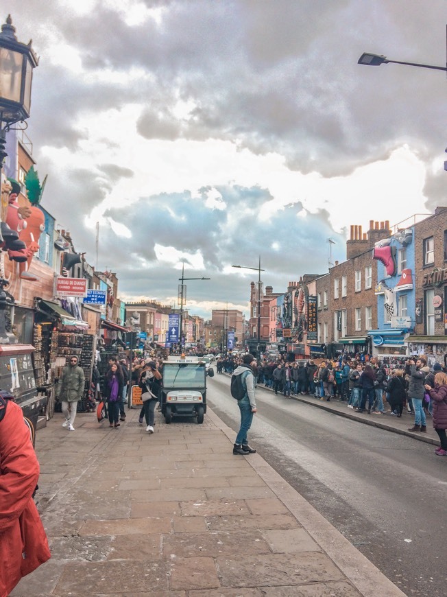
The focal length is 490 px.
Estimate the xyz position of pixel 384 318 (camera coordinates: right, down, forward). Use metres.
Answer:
(8.64, 1.05, 26.23)

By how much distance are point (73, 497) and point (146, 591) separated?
289cm

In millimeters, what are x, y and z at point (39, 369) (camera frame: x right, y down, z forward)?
(-5185, 1999, 13758)

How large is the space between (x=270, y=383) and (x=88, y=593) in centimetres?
2864

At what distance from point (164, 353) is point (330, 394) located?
15005 millimetres

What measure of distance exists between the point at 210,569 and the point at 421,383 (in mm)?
9494

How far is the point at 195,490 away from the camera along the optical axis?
671cm

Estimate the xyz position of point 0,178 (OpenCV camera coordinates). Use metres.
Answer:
(-4.03, -2.16, 8.83)

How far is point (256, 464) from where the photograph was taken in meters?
8.30

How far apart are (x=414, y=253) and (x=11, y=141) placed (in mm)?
17752

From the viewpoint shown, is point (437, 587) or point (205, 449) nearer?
point (437, 587)

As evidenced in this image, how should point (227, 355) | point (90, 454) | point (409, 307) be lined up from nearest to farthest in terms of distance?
1. point (90, 454)
2. point (409, 307)
3. point (227, 355)

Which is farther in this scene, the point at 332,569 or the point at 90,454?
the point at 90,454

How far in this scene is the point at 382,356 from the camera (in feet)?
77.4

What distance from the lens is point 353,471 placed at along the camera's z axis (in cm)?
848

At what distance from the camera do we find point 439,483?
7.80 metres

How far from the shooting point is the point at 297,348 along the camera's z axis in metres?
43.5

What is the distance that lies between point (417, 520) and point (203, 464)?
141 inches

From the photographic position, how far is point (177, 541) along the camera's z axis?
4.83 meters

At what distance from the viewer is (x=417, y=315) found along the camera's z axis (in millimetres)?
22344

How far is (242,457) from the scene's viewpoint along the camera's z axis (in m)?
8.97

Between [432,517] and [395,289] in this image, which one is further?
[395,289]

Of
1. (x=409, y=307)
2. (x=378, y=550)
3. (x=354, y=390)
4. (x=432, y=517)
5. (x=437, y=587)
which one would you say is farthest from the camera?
(x=409, y=307)
